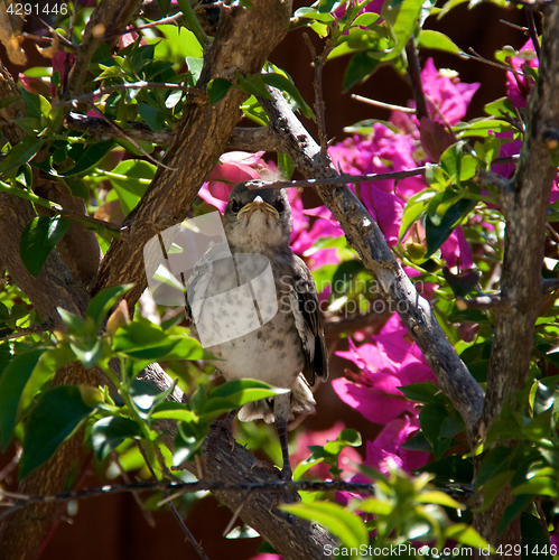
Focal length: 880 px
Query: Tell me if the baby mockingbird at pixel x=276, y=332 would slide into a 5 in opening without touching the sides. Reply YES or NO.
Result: YES
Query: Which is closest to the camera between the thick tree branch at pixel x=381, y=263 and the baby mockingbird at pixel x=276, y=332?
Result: thick tree branch
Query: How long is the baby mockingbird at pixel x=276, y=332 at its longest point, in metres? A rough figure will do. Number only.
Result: 0.17
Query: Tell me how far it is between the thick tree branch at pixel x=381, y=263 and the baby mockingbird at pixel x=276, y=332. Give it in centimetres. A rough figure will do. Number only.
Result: 13
